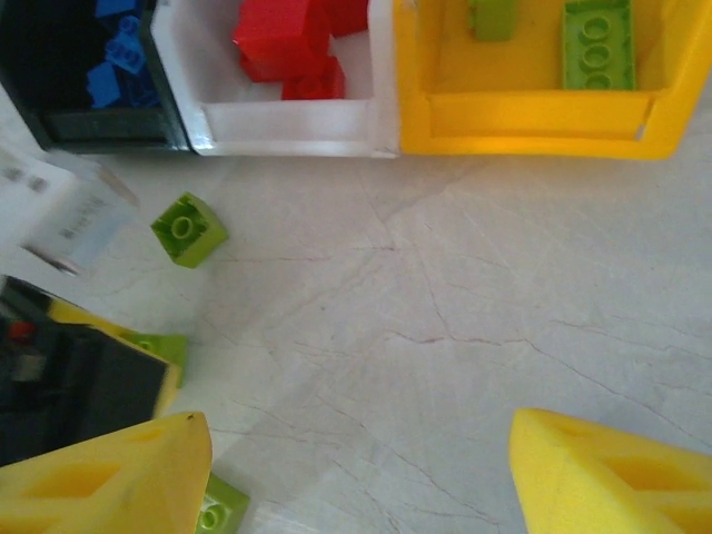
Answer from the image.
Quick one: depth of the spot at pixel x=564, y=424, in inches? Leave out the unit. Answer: 3.2
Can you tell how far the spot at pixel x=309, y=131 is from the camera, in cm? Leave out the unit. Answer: 22.6
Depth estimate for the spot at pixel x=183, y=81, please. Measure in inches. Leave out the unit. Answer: 9.1
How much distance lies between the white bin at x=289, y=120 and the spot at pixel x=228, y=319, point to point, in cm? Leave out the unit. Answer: 12.0
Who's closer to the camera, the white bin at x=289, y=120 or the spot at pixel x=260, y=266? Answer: white bin at x=289, y=120
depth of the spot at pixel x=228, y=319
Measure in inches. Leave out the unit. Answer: 10.2
